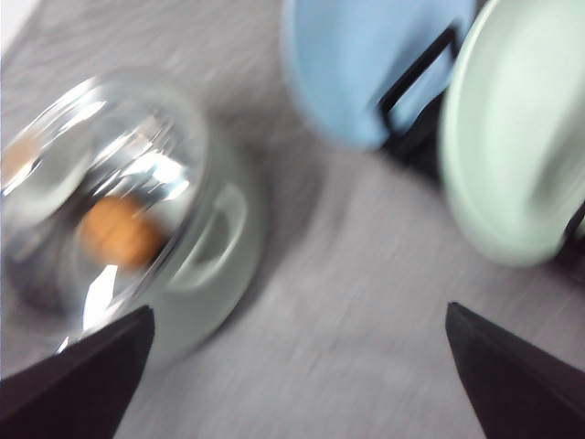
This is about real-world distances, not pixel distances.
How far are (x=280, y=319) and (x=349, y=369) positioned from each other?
0.079 m

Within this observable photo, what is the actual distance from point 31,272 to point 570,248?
459 mm

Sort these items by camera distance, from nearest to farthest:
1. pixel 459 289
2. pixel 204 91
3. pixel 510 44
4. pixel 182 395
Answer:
pixel 510 44, pixel 459 289, pixel 182 395, pixel 204 91

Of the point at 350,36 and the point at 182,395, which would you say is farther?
the point at 182,395

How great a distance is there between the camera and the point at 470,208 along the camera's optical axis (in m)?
0.284

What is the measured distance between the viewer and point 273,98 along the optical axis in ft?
1.665

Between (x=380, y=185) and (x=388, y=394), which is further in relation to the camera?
(x=380, y=185)

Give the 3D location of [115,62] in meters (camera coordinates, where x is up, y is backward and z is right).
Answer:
(0.242, -0.645, -0.287)

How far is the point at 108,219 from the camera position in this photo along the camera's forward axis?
1.228ft

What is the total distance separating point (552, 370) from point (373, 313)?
284mm

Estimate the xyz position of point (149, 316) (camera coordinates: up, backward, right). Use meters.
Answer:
(-0.028, -0.118, -0.043)

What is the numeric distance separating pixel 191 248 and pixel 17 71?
2.193ft

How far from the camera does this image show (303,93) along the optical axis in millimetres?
346

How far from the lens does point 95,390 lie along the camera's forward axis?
0.292ft

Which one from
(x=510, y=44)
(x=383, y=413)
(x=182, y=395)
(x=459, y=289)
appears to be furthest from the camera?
(x=182, y=395)

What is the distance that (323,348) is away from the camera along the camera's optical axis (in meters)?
0.364

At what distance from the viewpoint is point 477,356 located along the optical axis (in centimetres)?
10.2

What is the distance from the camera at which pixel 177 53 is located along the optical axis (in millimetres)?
605

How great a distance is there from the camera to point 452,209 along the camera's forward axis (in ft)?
1.244

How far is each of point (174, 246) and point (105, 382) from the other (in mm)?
208

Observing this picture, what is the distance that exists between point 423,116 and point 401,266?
0.148 metres

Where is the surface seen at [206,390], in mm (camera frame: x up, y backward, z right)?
(-159, -384, -87)
